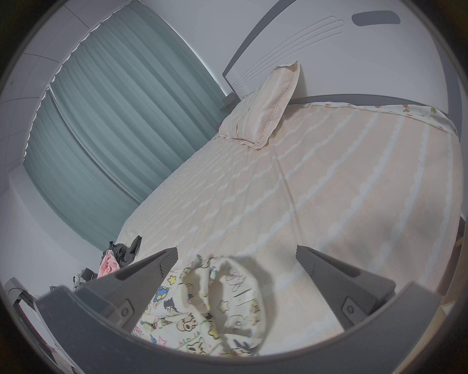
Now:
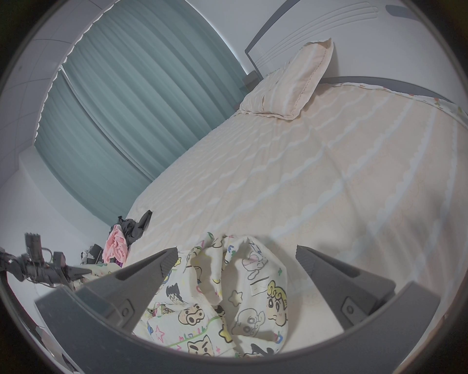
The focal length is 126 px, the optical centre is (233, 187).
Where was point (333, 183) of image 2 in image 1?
[283, 214]
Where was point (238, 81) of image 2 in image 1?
[218, 102]
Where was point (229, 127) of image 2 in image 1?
[209, 152]
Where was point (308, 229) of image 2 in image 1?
[261, 254]
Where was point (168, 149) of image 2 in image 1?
[153, 171]
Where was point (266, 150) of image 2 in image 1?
[236, 181]
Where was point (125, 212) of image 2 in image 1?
[114, 236]
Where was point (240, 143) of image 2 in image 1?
[216, 171]
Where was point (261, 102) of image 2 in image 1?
[236, 129]
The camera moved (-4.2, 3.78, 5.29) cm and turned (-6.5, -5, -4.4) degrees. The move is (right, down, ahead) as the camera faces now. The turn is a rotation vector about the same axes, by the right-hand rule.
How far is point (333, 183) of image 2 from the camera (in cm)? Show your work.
Same point in image 1: (283, 214)
Lens distortion: too large to triangulate
Depth by eye ≈ 15.6 cm
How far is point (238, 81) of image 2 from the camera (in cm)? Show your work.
Same point in image 1: (218, 102)
Lens distortion: too large to triangulate
Depth by eye ≈ 121.4 cm
